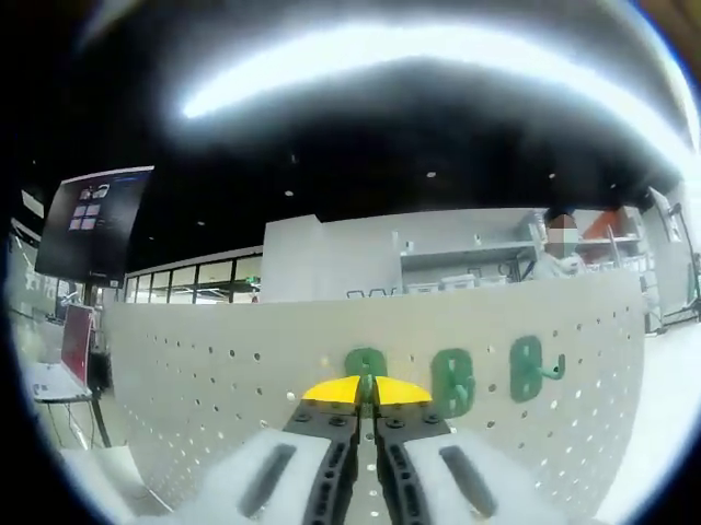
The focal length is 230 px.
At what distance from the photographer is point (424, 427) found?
0.197 ft

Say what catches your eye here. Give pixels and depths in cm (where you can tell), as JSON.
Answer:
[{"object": "person", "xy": [562, 235]}, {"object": "pegboard", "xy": [219, 394], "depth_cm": 14.0}, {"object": "dark monitor", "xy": [93, 224]}, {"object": "green hook", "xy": [365, 364], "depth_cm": 13.0}]

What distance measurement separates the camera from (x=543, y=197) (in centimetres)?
245.6

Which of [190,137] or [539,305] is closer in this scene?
[539,305]

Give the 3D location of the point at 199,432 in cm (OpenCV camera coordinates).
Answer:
(-15.2, 15.2, 13.2)

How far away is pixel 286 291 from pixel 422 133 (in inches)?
89.29

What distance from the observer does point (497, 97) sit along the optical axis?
1416 millimetres

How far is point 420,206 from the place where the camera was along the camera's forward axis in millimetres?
2772

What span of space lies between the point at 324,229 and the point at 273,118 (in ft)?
5.166

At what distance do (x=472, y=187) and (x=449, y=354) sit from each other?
2855mm

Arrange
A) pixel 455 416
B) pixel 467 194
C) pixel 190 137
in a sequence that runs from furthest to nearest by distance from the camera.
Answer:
pixel 467 194
pixel 190 137
pixel 455 416

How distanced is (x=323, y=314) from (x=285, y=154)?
7.829 ft

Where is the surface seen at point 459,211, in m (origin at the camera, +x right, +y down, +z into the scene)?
(1.210, -0.718, 2.693)

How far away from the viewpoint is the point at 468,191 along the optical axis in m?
2.529

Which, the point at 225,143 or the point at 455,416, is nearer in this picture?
the point at 455,416

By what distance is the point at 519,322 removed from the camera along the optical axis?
0.393 feet

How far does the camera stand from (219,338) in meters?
0.152

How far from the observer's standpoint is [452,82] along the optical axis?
1369mm
